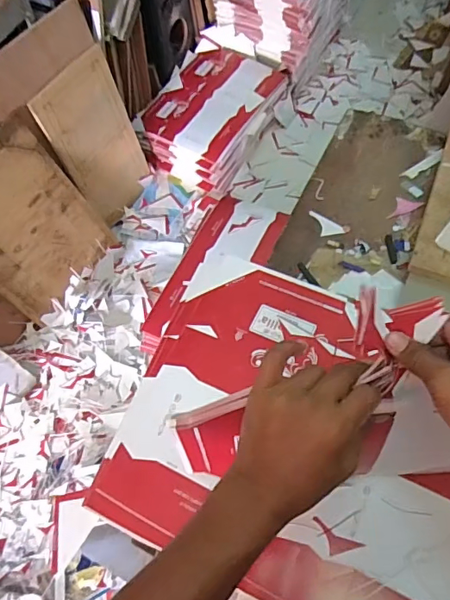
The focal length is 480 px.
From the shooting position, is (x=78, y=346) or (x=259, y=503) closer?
(x=259, y=503)

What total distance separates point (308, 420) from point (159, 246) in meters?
1.476

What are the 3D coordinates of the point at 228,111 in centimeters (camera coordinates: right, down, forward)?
(1.5, -71.8, 183.7)

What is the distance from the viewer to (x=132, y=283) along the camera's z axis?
1663 mm

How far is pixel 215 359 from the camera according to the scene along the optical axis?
695 mm

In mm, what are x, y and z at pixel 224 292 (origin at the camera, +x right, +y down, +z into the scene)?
(-1, -11, 741)

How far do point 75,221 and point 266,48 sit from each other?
111.3 cm

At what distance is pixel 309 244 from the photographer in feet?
2.845

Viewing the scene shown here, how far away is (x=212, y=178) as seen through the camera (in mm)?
1823

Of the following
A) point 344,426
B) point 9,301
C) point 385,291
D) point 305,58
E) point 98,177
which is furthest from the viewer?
point 305,58

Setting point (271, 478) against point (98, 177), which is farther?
point (98, 177)

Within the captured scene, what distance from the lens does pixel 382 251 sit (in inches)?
33.60

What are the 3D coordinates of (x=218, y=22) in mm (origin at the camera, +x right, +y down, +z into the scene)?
(-27, -1157, 2011)

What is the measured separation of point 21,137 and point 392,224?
3.512 ft

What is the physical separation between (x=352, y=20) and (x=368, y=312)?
2.521m

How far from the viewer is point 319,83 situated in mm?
2172

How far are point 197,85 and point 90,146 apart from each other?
60.2 centimetres

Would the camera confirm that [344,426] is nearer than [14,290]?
Yes

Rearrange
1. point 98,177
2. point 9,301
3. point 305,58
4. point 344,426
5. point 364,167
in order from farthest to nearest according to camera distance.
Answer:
point 305,58 > point 98,177 > point 9,301 > point 364,167 > point 344,426

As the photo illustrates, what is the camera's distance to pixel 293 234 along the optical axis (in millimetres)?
882

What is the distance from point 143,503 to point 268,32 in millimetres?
1910

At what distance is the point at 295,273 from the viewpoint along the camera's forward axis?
83.4 cm

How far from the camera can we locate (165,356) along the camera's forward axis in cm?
71.1
